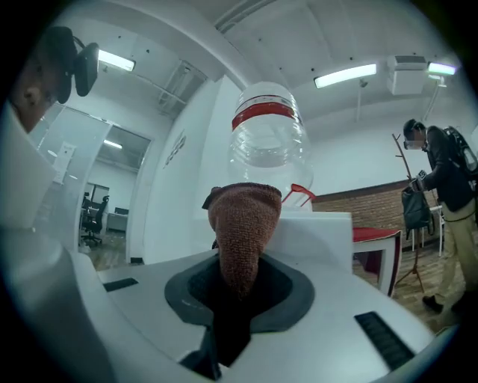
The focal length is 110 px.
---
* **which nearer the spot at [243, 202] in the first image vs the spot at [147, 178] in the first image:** The spot at [243, 202] in the first image
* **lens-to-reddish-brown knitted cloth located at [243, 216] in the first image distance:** 0.07 meters
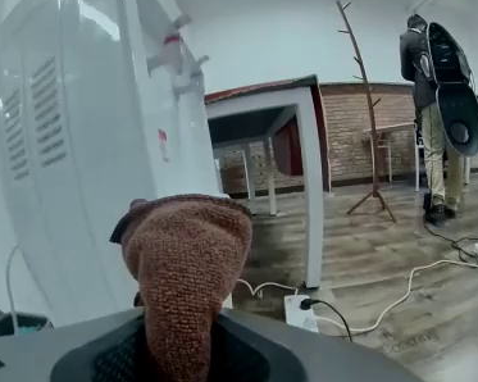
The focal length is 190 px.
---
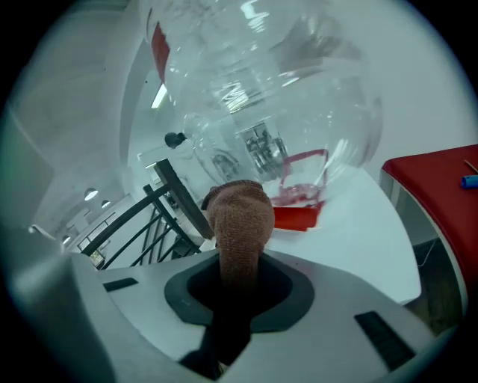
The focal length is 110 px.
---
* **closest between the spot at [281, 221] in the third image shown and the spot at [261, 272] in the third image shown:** The spot at [261, 272] in the third image shown
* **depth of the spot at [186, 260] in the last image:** 0.07 meters
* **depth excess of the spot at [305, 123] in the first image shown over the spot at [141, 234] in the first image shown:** 0.97 meters
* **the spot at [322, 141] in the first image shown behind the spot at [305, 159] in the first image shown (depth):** 1.97 meters
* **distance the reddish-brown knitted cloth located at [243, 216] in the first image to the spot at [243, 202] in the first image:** 0.01 meters
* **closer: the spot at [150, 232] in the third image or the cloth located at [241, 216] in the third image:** The cloth located at [241, 216] in the third image
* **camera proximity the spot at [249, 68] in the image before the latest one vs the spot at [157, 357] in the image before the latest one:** The spot at [157, 357] in the image before the latest one
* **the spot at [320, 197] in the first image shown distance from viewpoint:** 2.20 meters
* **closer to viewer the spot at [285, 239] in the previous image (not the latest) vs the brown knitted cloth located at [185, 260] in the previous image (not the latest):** The brown knitted cloth located at [185, 260] in the previous image (not the latest)
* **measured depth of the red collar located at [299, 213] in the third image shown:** 0.09 meters
